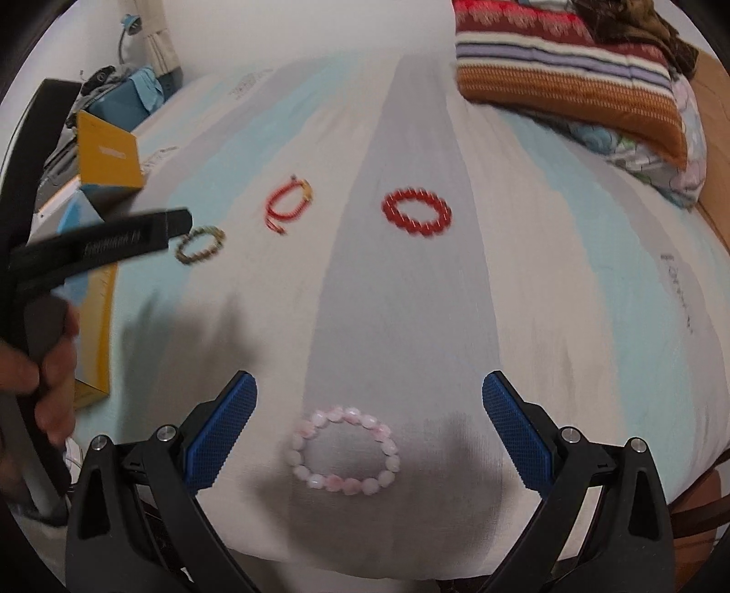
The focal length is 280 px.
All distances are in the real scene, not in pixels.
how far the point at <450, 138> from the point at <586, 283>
Looks like 13.1 inches.
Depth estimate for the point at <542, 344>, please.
It's about 8.0 inches away.
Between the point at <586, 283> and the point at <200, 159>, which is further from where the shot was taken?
The point at <200, 159> is the farther one.
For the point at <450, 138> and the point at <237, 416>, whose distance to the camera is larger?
Farther: the point at <450, 138>
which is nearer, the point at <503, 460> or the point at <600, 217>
The point at <503, 460> is closer.
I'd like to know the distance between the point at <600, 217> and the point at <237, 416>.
It comes to 18.4 inches.
